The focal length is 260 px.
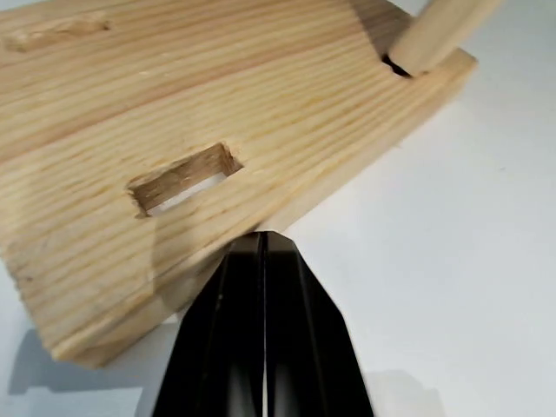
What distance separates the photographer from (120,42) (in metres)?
0.12

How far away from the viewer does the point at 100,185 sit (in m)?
0.09

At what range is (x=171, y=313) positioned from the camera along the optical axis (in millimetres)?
99

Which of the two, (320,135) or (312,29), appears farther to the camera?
(312,29)

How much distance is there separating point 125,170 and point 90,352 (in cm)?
6.1

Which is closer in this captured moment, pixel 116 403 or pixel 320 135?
pixel 116 403

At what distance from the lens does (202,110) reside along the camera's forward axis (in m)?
0.12

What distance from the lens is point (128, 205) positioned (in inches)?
3.63

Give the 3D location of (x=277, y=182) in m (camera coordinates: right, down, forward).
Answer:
(0.003, -0.017, 0.105)

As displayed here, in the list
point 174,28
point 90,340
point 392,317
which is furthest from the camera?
point 174,28

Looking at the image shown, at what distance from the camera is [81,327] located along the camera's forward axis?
72mm

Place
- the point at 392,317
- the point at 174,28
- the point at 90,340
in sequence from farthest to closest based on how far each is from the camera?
the point at 174,28 > the point at 392,317 > the point at 90,340

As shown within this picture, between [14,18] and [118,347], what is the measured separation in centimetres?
16.2

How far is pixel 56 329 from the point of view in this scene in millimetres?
70

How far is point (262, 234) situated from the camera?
0.10 meters

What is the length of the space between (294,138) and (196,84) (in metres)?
0.05

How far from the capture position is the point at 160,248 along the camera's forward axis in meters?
0.09

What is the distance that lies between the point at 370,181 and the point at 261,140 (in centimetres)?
5.9

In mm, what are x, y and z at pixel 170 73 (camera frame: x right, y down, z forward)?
(-46, -70, 122)

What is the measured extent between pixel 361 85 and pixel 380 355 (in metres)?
0.13

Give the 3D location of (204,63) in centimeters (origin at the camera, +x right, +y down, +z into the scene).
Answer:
(-3.1, -7.7, 12.6)

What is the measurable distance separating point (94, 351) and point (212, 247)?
46 mm

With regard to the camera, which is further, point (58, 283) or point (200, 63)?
point (200, 63)
